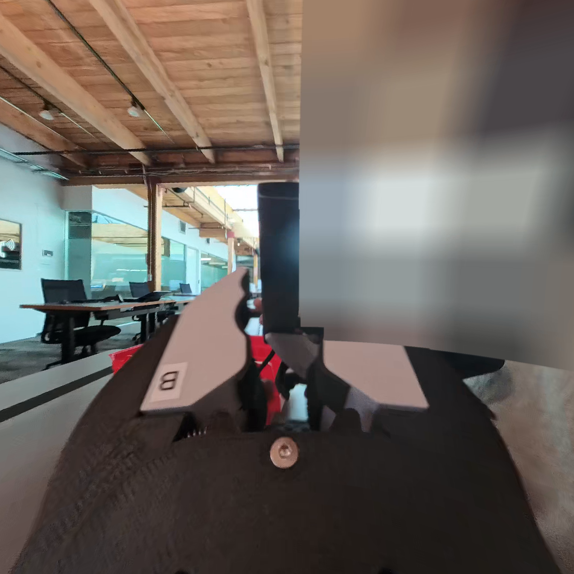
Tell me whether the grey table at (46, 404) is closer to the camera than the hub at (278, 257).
No
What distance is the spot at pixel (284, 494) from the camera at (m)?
Estimated at 0.044 m.
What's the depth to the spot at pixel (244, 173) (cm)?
I'd say 450.5 cm.
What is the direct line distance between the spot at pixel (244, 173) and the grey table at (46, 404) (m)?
They're about 4.701 m apart.
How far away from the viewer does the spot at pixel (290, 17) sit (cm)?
Close to 226.2 cm.
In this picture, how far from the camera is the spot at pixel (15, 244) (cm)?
Depth: 398.7 cm.
